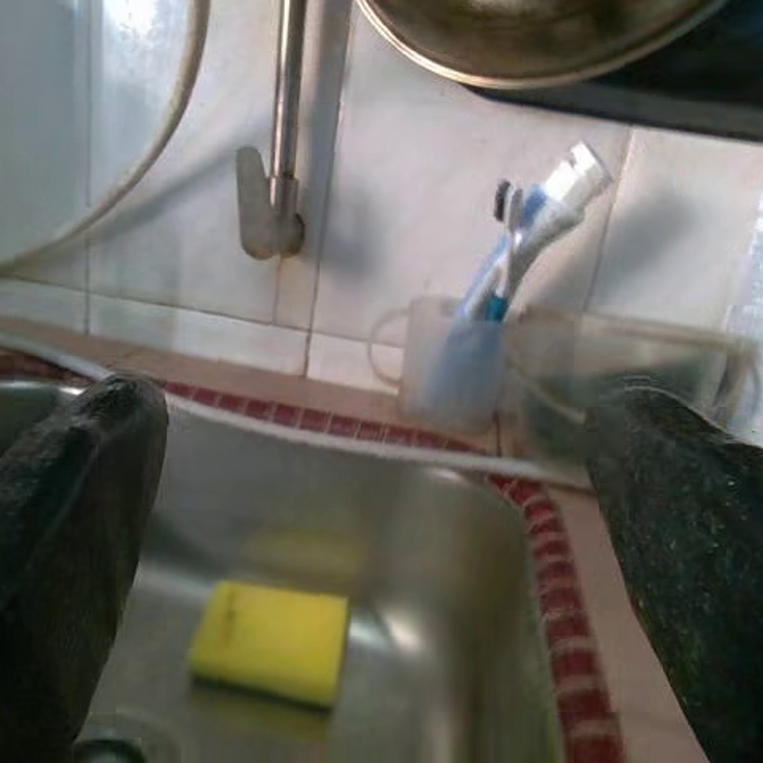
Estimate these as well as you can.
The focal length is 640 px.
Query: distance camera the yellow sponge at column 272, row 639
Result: 16.2 inches
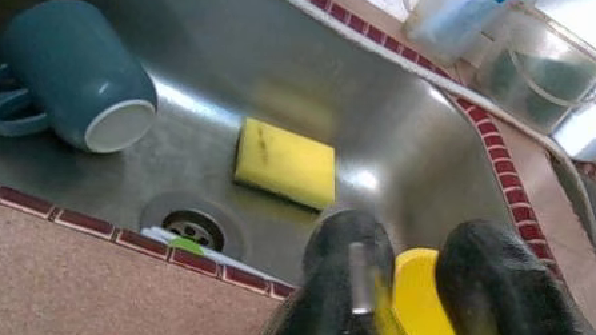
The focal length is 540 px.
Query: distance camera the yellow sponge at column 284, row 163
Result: 20.0 inches
